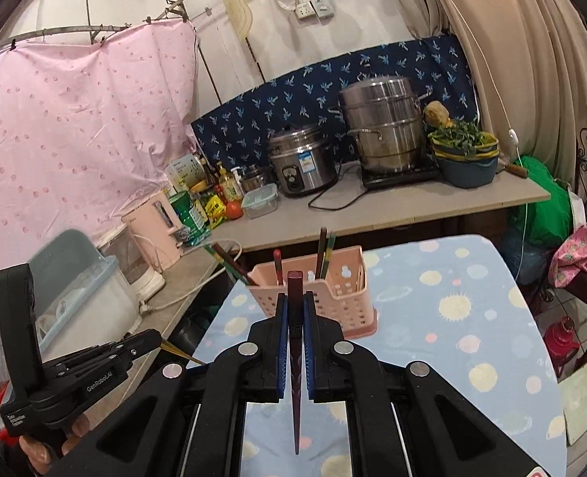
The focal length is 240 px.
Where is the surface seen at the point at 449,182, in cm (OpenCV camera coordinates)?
(51.1, -18.5, 66.8)

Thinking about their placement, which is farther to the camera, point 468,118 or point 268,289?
point 468,118

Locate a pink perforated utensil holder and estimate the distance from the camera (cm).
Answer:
[334, 303], 35.3 cm

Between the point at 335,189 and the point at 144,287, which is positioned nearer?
the point at 144,287

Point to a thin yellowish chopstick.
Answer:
(184, 354)

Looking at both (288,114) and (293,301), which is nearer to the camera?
(293,301)

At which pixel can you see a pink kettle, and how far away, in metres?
(153,228), 0.727 metres

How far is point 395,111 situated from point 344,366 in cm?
78.2

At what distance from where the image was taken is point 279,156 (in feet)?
2.989

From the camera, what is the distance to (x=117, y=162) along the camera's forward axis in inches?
29.69

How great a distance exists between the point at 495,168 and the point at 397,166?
1.120 feet

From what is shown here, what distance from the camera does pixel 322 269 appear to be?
1.063 feet

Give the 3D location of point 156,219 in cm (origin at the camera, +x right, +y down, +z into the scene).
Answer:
(-46.7, -6.5, 73.9)

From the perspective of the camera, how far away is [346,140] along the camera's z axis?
1.101 metres

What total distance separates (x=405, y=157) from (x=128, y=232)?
935mm

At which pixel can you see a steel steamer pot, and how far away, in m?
[382, 129], 0.673 m

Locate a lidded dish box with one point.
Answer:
[81,291]

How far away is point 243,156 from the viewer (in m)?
1.269

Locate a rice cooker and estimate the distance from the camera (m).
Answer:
[298,160], 0.887 m

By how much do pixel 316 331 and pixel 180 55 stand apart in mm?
1465

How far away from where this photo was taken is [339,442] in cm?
23.9

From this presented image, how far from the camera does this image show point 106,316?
425 mm

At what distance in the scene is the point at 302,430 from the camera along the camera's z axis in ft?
0.891
